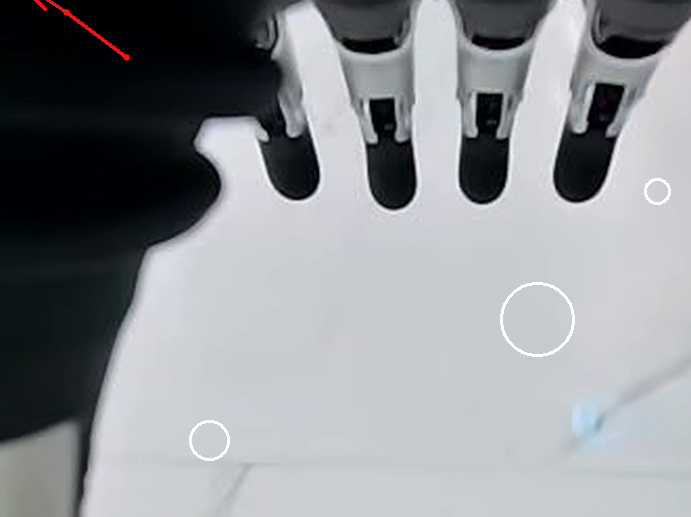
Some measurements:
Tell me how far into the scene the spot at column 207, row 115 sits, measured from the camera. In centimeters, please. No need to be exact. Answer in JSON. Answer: {"answer_cm": 7}
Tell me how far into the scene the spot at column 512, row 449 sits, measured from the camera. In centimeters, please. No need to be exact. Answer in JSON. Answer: {"answer_cm": 60}
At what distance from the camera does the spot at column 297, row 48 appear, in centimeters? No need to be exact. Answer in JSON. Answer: {"answer_cm": 76}
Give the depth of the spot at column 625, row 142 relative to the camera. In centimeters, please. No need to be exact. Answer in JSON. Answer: {"answer_cm": 59}
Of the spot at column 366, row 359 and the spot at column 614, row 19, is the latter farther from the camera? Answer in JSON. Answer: {"answer": false}
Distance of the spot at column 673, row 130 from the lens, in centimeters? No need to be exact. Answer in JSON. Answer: {"answer_cm": 58}
